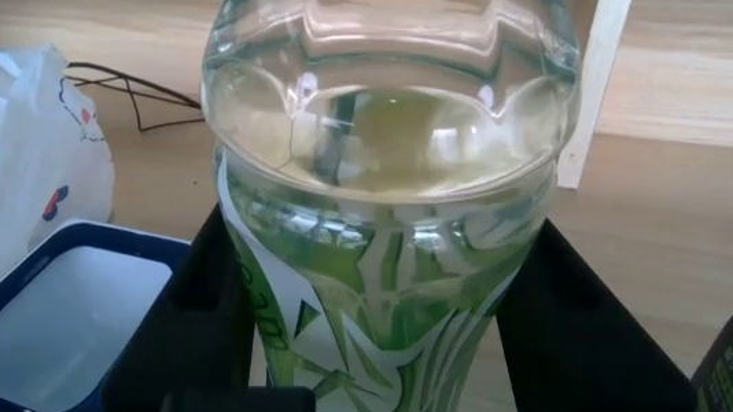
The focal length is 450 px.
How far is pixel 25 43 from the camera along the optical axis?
1.886 ft

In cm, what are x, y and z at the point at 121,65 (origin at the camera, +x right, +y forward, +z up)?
(-31.3, 54.7, 18.0)

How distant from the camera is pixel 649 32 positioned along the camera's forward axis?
0.376 meters

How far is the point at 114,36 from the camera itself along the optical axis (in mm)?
525

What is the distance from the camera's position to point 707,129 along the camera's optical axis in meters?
0.400

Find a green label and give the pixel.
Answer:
(375, 345)

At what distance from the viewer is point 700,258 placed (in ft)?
0.986

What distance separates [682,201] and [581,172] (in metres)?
0.074

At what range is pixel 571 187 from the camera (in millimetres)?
361

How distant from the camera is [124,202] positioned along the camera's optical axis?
1.304 ft

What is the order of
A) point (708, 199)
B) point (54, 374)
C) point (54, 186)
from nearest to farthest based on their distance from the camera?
point (54, 374) < point (54, 186) < point (708, 199)

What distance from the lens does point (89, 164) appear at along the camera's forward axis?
31.5 cm

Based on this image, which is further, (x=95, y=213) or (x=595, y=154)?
(x=595, y=154)

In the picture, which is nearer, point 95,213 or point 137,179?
point 95,213

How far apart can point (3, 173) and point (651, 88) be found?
0.483m

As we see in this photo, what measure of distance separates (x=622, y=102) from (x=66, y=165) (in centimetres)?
45.3

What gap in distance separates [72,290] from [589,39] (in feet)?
1.076

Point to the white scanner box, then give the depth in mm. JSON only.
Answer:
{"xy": [52, 317], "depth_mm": 173}

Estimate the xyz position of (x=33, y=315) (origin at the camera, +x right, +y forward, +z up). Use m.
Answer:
(-0.134, 0.173, -0.044)
